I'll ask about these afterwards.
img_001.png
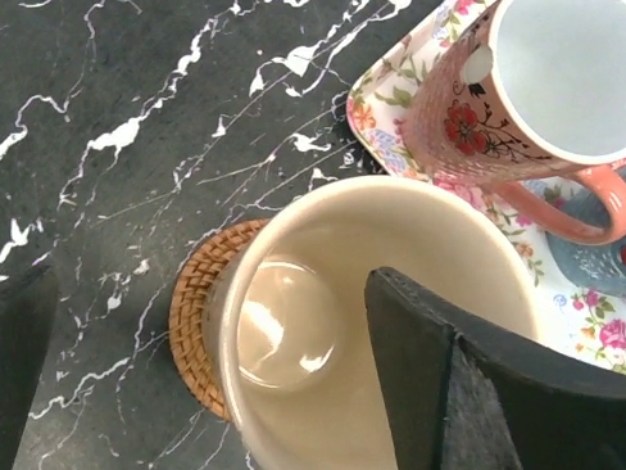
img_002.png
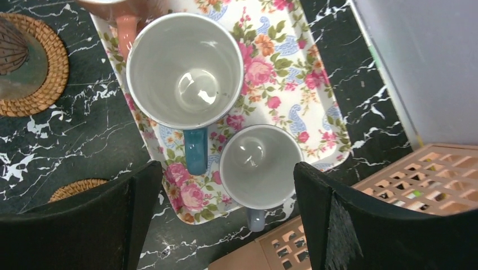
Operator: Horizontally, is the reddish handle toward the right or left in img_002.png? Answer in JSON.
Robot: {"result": "left"}
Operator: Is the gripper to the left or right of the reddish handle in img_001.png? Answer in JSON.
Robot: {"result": "left"}
